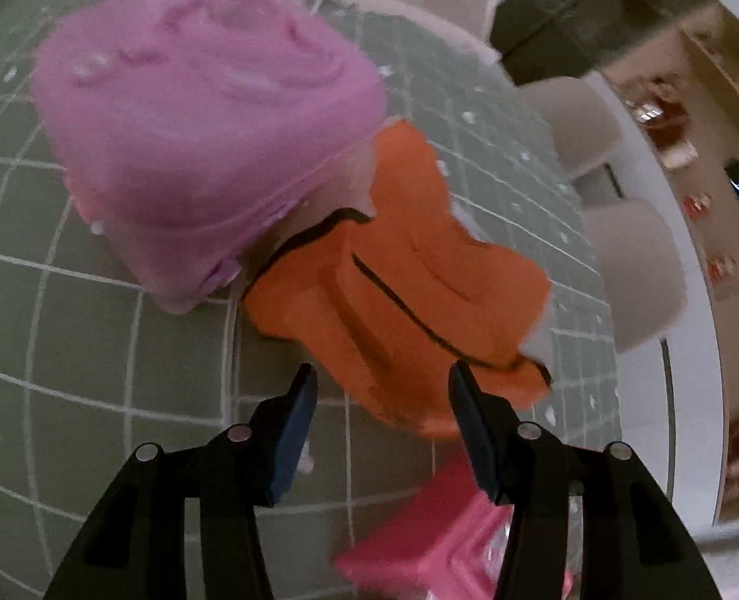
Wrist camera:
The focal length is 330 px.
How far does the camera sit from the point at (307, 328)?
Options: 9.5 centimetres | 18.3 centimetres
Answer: 9.5 centimetres
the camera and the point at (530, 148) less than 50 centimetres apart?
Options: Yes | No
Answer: Yes
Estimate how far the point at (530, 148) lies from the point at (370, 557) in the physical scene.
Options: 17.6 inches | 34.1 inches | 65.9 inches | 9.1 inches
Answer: 17.6 inches
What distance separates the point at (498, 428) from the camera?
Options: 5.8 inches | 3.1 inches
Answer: 3.1 inches
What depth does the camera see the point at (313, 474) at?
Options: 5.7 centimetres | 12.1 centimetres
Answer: 12.1 centimetres
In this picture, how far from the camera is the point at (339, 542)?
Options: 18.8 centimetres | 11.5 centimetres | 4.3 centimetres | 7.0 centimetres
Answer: 11.5 centimetres
